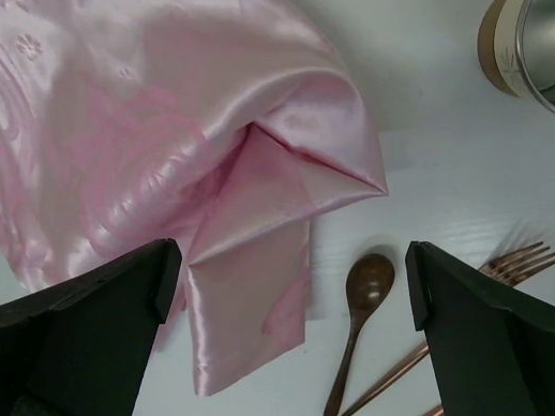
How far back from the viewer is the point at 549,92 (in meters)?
0.238

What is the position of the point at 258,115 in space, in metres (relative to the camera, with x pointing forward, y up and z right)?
(0.223, 0.049, -0.010)

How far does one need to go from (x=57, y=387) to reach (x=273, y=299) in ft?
0.644

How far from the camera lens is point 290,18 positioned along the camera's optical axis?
23.4 centimetres

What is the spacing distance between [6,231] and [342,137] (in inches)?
10.44

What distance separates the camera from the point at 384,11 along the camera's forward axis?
0.240 meters

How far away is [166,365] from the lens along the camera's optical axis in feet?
1.172

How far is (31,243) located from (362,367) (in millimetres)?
268

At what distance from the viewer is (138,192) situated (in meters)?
0.241

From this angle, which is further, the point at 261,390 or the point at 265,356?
the point at 261,390

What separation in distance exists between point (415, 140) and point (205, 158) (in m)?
0.130

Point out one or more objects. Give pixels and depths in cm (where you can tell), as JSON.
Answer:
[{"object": "copper fork", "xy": [518, 262], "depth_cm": 27.7}, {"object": "crumpled pink cloth", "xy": [149, 123]}, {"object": "wooden spoon", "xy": [357, 328], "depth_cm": 31.0}]

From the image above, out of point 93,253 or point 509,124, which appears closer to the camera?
point 509,124

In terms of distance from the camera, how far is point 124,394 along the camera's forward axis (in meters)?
0.119

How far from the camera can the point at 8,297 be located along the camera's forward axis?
1.138ft

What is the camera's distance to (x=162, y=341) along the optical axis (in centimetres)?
34.7

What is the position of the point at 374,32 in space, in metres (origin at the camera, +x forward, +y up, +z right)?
(0.244, 0.105, 0.058)

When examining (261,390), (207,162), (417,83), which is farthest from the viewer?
(261,390)
